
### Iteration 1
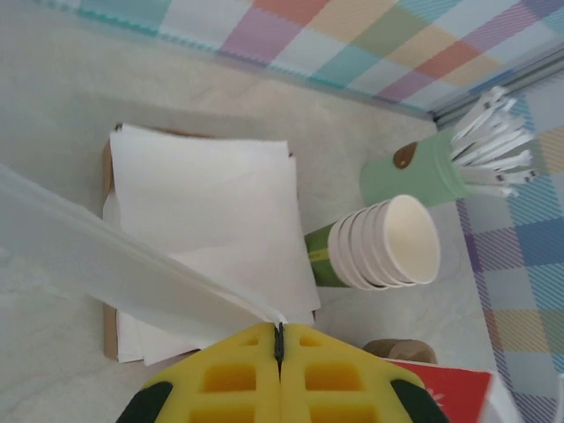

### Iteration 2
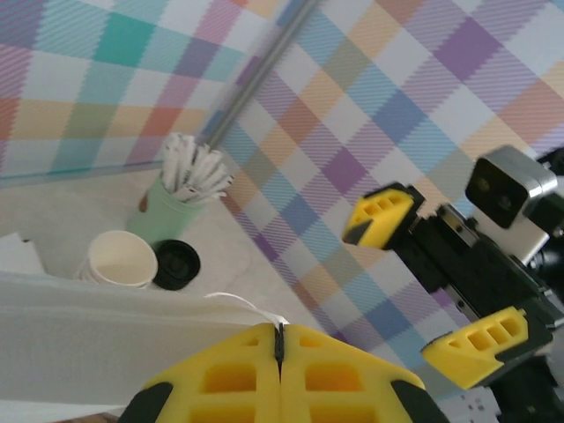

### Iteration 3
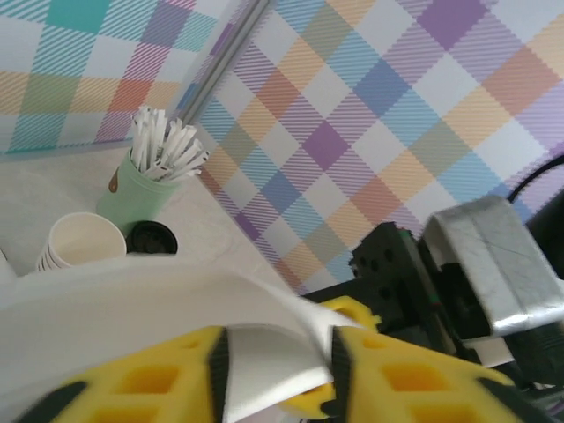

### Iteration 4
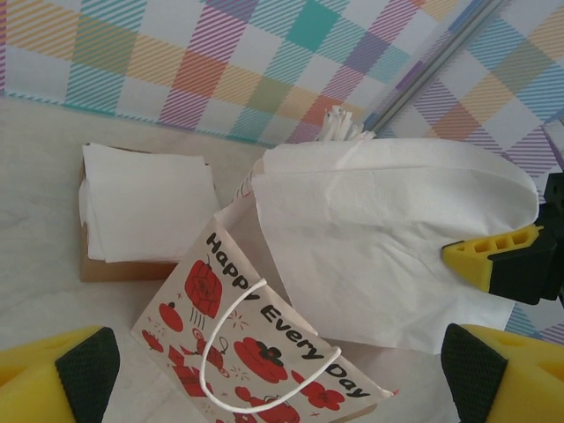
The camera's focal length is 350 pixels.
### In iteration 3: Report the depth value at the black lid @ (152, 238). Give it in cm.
Roughly 65.7cm

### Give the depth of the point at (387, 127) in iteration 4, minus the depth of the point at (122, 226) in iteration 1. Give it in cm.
72.5cm

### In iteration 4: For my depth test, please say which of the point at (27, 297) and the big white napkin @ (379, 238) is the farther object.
The point at (27, 297)

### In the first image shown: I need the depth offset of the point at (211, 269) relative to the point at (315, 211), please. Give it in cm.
Roughly -18.3cm

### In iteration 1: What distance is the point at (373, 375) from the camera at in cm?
Roughly 6.4cm

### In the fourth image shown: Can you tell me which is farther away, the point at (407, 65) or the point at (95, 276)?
The point at (407, 65)

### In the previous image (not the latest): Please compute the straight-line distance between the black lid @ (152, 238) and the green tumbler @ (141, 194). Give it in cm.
Roughly 9.7cm

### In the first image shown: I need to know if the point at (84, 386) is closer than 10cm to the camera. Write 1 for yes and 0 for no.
0

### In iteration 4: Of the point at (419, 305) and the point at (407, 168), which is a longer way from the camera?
The point at (419, 305)

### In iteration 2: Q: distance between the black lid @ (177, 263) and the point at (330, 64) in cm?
Roughly 57.2cm

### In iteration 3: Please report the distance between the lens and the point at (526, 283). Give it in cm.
Roughly 10.0cm

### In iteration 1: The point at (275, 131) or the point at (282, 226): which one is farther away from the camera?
The point at (275, 131)

